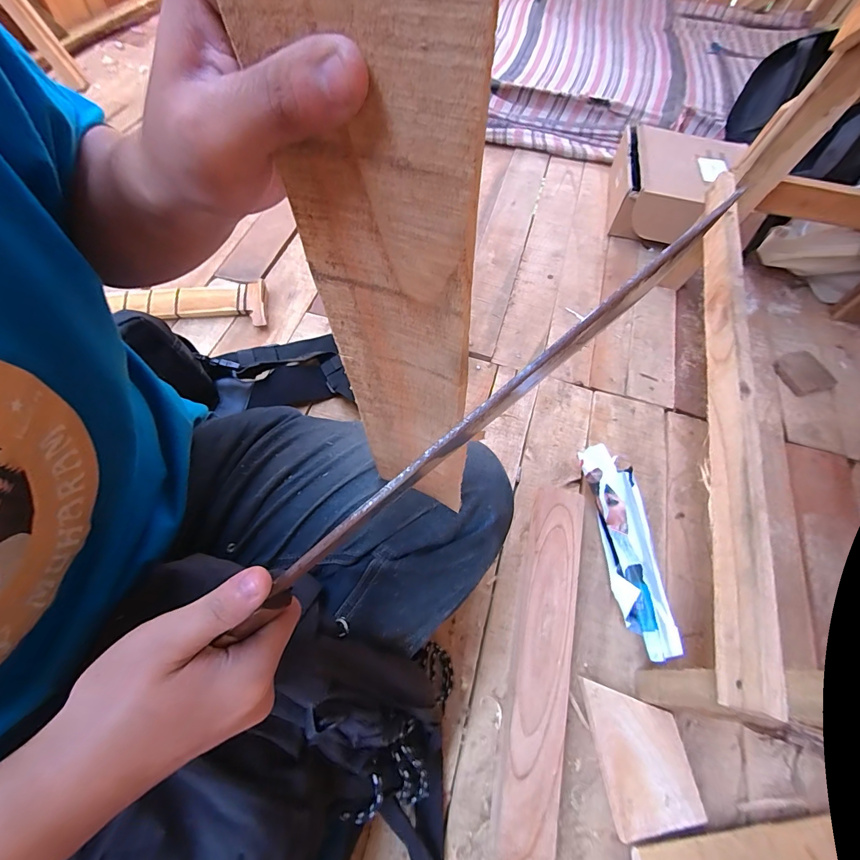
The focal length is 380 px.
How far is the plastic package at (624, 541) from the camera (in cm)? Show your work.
Endpoints: (598, 443), (660, 664)
Actual span: about 30.4 cm
Span in pixels = sqrt((660 - 598)^2 + (664 - 443)^2) = 230 px
Distance from the camera = focal length * actual span / span in pixels = 380 * 30.4 / 230 = 50.2 cm
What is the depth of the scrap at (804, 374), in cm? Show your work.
Endpoints: (784, 354), (820, 392)
Actual span: about 9.4 cm
Span in pixels = sqrt((820 - 784)^2 + (392 - 354)^2) = 52 px
Distance from the camera = focal length * actual span / span in pixels = 380 * 9.4 / 52 = 68.7 cm
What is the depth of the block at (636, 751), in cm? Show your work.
Endpoints: (583, 677), (629, 845)
Actual span: about 18.9 cm
Span in pixels = sqrt((629 - 583)^2 + (845 - 677)^2) = 174 px
Distance from the camera = focal length * actual span / span in pixels = 380 * 18.9 / 174 = 41.3 cm
